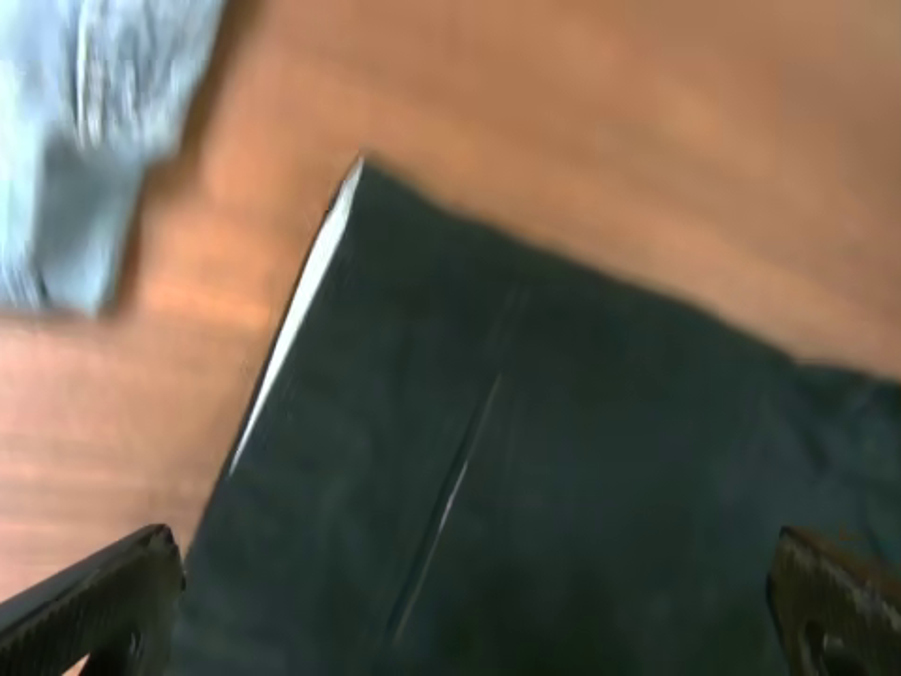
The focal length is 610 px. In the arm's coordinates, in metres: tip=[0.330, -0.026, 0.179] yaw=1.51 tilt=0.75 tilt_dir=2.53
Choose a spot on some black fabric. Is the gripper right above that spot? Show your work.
Black fabric: at (539, 453)
Going straight down, the gripper lands at: (282, 478)
Error right in the picture ≈ 0.130 m
Error up in the picture ≈ 0.012 m
Picture right, in the arm's axes = (cos(yaw), sin(yaw)) = (cos(1.51), sin(1.51)) = (0.061, 0.998)
Picture up, in the arm's axes = (-sin(yaw), cos(yaw)) = (-0.998, 0.061)
Move = error right * picture right + error up * picture up = 0.130 * (0.061, 0.998) + 0.012 * (-0.998, 0.061) = (-0.004, 0.130) m
Goal = tip + move = (0.330, -0.026) + (-0.004, 0.130) = (0.326, 0.104) m
Length of the move = sqrt((-0.004)^2 + 0.130^2) = 0.130 m
Lined up (within 0.02 m)? 0.130 >= 0.02, so no
